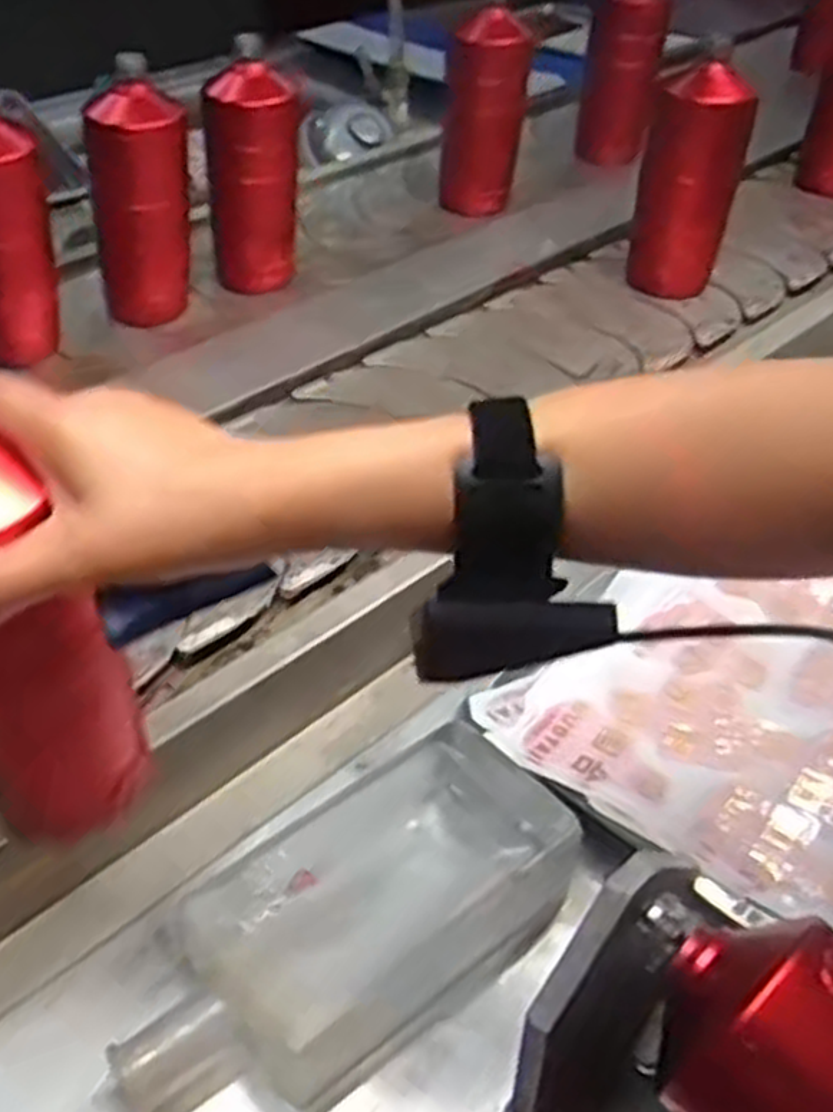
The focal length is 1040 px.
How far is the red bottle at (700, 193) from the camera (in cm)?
91.4
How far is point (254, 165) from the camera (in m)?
0.871
